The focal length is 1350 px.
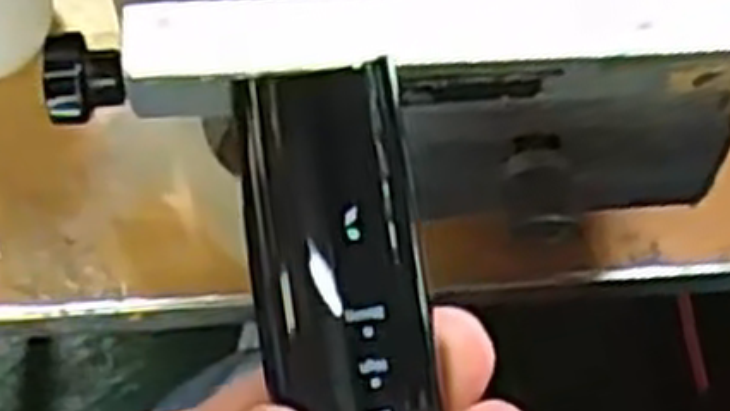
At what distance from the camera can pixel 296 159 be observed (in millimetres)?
206

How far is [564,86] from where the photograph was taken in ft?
1.022

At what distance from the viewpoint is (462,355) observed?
0.221m

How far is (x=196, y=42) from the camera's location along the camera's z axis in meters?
0.307

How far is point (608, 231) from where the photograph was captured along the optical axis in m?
0.528

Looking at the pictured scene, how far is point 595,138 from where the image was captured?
1.191 feet

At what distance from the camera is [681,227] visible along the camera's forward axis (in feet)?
1.711

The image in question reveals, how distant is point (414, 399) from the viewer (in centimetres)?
20.9

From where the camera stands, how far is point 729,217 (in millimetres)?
523
